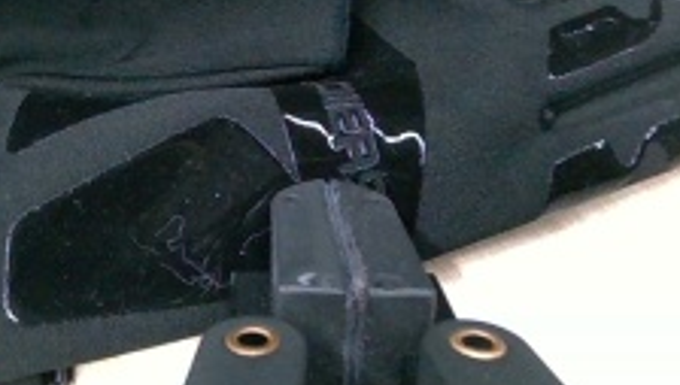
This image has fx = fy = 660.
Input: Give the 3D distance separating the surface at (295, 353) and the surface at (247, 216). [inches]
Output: 1.9 in
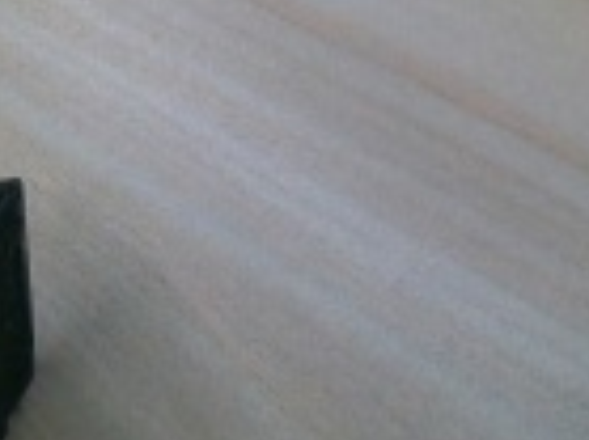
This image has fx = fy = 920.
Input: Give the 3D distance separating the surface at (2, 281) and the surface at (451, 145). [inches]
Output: 2.4 in
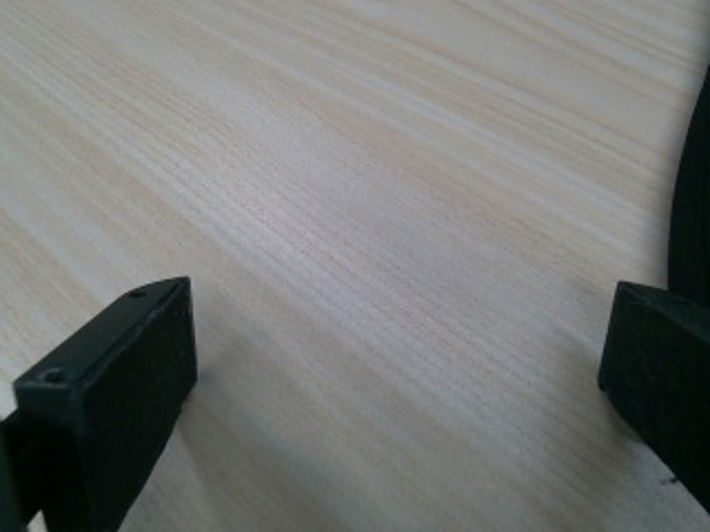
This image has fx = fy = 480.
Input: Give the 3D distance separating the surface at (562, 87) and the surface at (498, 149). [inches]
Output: 1.3 in
